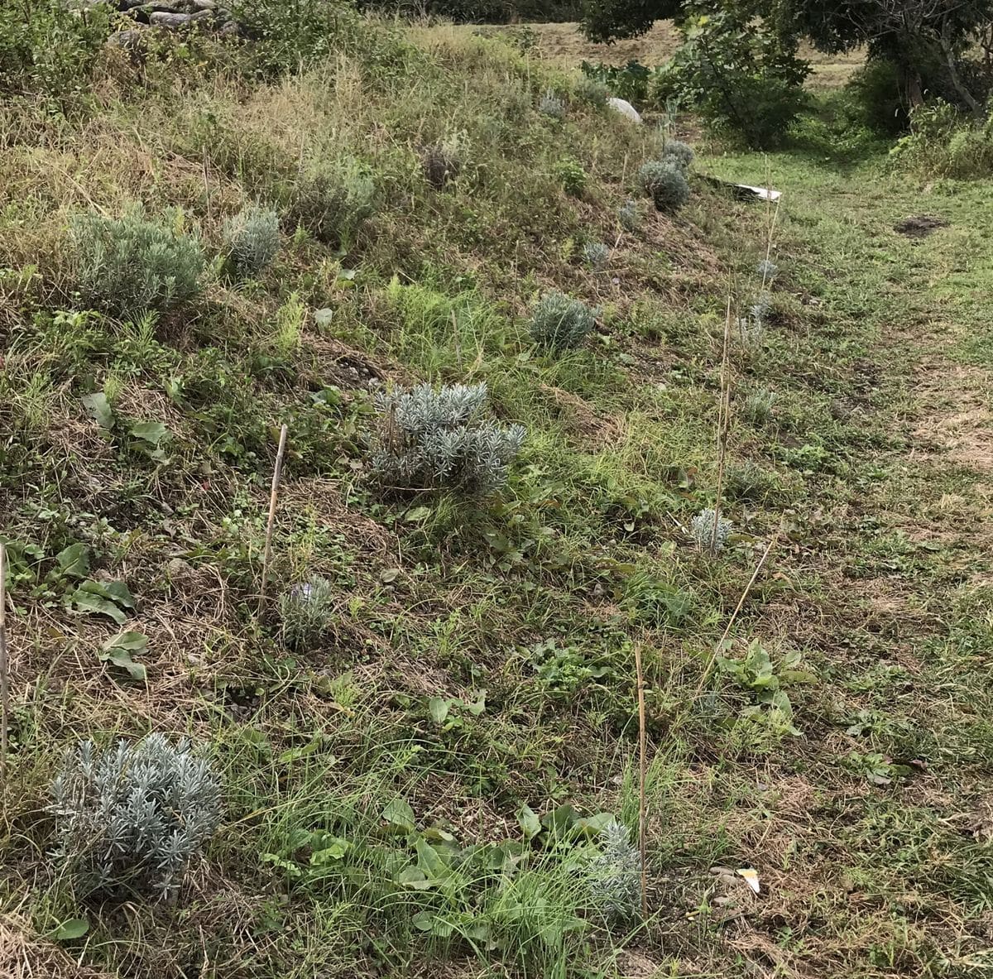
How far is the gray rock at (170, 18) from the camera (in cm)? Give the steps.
Edge pixels: (148, 17), (191, 21)
Real size: about 34.4 cm
Size in pixels = sqrt((191 - 148)^2 + (21 - 17)^2) = 43 px
Focal length: about 790 px
Depth = focal length * real size / size in pixels = 790 * 34.4 / 43 = 632.0 cm
